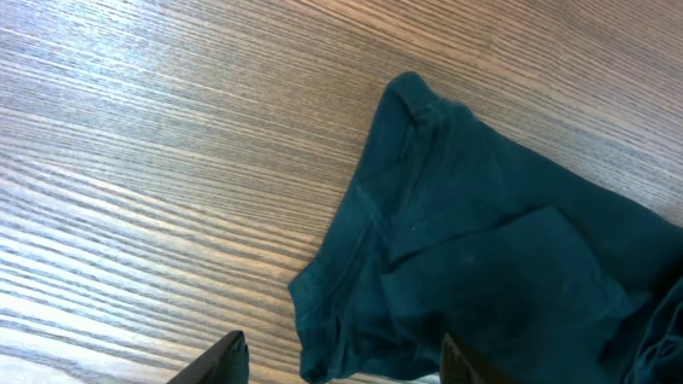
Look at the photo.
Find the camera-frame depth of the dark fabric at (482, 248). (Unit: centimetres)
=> 25.1cm
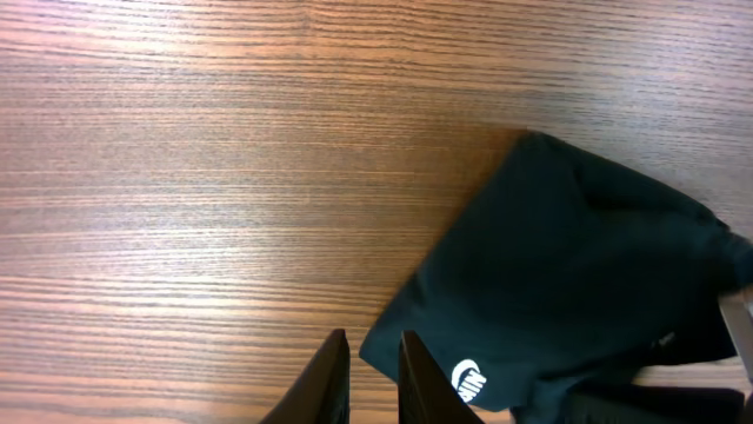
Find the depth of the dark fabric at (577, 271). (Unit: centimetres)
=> 19.5cm
